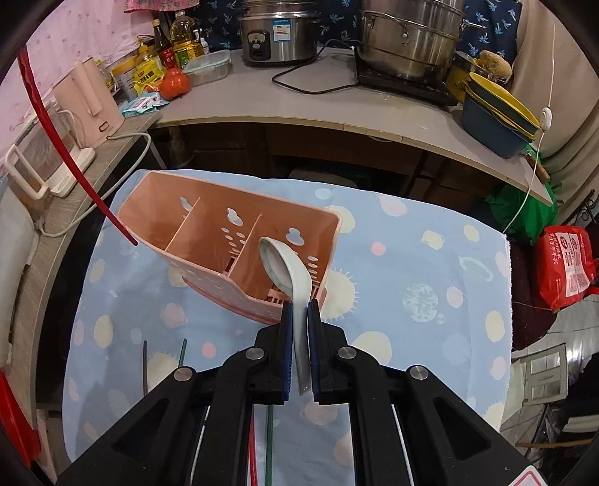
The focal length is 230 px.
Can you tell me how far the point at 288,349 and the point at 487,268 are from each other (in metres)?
0.359

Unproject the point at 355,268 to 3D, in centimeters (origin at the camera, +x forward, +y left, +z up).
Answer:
(28.6, -6.8, -2.2)

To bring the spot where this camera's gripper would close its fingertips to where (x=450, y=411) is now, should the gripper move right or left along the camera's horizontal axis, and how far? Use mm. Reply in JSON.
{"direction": "right", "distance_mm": 43}

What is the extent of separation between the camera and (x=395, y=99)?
455 millimetres

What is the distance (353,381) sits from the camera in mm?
65

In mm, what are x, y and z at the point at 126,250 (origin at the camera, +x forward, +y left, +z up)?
(309, 294, 2)

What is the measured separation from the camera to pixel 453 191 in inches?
23.29

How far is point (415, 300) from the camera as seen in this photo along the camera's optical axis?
265mm

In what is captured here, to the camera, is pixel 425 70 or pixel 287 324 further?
pixel 425 70

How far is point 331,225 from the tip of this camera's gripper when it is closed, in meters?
0.063

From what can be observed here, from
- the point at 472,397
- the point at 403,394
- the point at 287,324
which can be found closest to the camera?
the point at 403,394

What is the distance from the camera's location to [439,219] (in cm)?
32.1

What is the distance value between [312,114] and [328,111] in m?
0.037

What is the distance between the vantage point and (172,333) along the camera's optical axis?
0.827 ft

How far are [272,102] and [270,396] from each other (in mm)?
530

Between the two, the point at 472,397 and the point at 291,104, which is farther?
the point at 291,104

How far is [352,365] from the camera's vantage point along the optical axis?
0.228ft

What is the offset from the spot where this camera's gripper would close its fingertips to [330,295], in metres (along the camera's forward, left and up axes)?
(0.143, -0.034, -0.017)

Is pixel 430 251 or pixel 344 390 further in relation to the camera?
pixel 430 251

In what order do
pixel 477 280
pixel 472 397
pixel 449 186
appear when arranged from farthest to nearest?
pixel 449 186 > pixel 477 280 > pixel 472 397

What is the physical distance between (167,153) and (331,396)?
2.689ft

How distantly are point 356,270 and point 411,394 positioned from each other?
23.3cm

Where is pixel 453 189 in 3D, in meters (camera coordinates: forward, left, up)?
(0.586, -0.471, 0.191)

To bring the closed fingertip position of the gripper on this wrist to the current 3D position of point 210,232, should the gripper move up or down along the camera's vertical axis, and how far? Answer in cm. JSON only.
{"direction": "up", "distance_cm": 5.6}

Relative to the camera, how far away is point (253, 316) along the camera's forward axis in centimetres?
25.5

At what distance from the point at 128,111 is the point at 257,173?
48.1 centimetres

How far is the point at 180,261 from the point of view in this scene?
0.137 meters
